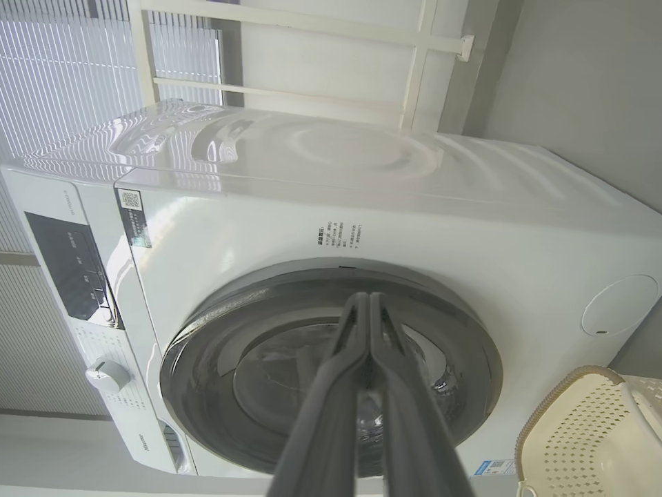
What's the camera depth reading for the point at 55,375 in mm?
1704

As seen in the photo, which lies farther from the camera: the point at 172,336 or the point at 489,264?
point at 172,336

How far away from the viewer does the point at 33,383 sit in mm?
1734

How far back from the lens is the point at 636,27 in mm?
489

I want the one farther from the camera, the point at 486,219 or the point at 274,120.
point at 274,120

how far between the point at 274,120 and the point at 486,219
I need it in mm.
407

